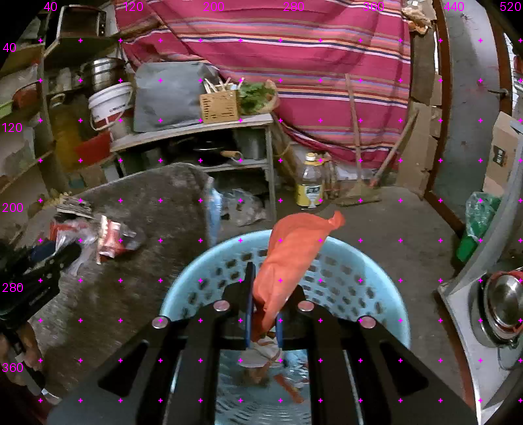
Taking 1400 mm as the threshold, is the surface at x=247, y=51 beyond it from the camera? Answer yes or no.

No.

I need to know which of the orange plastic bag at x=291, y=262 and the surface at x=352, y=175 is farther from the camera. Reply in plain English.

Between the surface at x=352, y=175 and the orange plastic bag at x=291, y=262, the one that lies farther from the camera is the surface at x=352, y=175.

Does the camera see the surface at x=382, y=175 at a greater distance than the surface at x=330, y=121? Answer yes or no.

Yes.

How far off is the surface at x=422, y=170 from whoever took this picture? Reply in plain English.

Judging by eye, the surface at x=422, y=170 is 1124 mm from the camera.

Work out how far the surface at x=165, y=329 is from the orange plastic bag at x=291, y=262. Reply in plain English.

The distance of the surface at x=165, y=329 from the orange plastic bag at x=291, y=262 is about 62 mm.

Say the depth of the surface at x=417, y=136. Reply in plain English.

Relative to the camera, the surface at x=417, y=136 sits at a depth of 1055 mm.

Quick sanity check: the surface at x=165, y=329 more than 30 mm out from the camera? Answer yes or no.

Yes.

